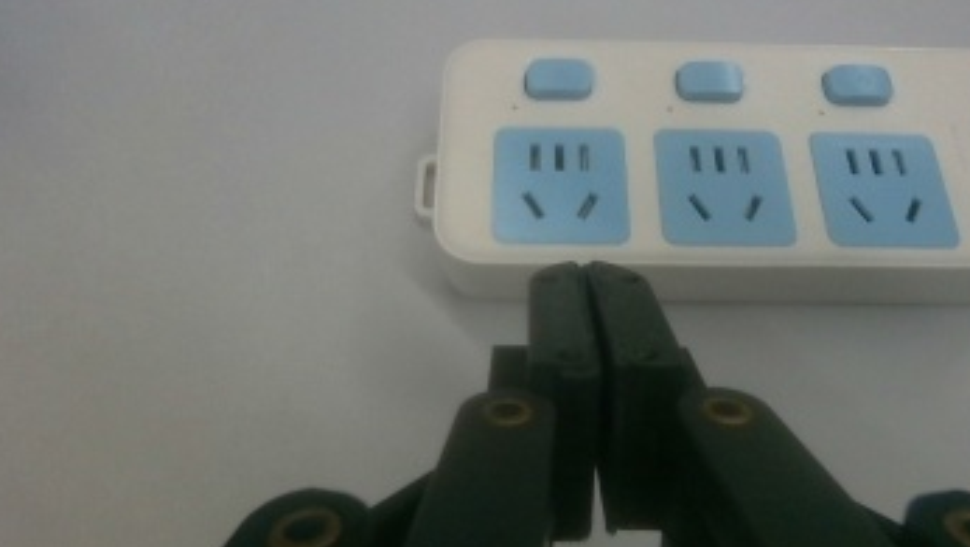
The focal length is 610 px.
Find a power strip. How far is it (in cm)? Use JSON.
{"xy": [766, 172], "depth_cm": 16.1}
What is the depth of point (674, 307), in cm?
17.8
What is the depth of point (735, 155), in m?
0.162
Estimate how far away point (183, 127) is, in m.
0.197
